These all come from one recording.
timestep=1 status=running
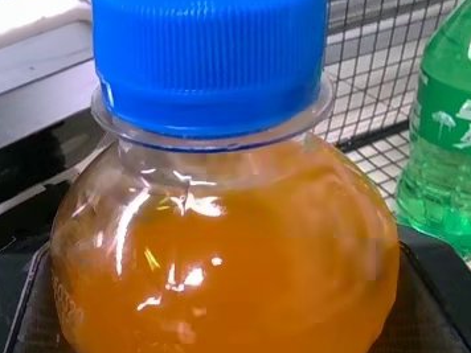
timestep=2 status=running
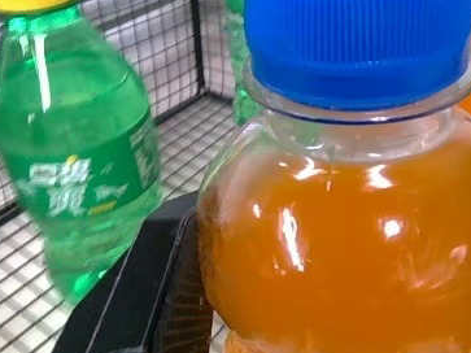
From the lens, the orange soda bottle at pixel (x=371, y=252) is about 6.5 cm away.
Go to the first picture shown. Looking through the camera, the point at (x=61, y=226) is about 7.6 cm away.
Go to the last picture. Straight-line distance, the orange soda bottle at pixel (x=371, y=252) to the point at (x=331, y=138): 1.6 cm.
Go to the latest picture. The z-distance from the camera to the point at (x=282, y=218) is 6.9 cm.
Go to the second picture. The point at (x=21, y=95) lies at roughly 18.3 cm from the camera.
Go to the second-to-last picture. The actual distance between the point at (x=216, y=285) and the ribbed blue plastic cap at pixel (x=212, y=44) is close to 2.8 cm.
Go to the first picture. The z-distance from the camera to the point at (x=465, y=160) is 25.8 cm.
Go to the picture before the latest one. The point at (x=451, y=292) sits 7.2 cm from the camera.
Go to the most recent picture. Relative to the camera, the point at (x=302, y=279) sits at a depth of 6.7 cm.
